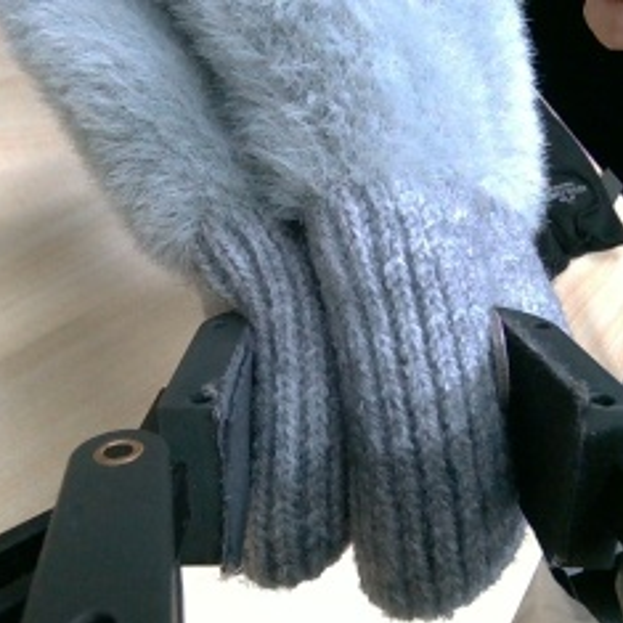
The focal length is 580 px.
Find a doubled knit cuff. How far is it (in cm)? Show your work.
Location: (250, 250)
Edges: (252, 215), (306, 579)
Span in the image = √((306 − 252)² + (579 − 215)²) = 368 px
True span ≈ 6.0 cm
Distance from the camera = focal length × true span ÷ span in the image = 580 × 6.0 ÷ 368 = 9.5 cm
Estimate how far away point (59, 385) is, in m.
0.181
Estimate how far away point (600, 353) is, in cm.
34.4
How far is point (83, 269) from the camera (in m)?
0.201
